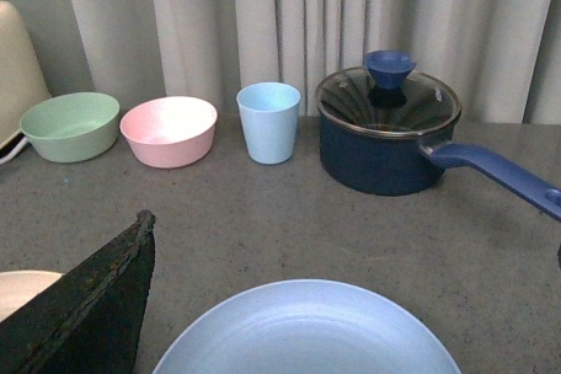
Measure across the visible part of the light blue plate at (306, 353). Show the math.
Physical span ≈ 19.8 cm
Opposite edges: (170, 346), (443, 346)
Apparent span = 443 - 170 = 273 px
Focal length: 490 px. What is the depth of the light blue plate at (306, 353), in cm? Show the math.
Distance from the camera = focal length × physical span / apparent span = 490 × 19.8 / 273 = 35.5 cm
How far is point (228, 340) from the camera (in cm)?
37.4
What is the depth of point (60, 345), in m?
0.07
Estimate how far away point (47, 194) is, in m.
0.55
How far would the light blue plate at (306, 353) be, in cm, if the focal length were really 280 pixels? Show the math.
Distance from the camera = focal length × physical span / apparent span = 280 × 19.8 / 273 = 20.3 cm
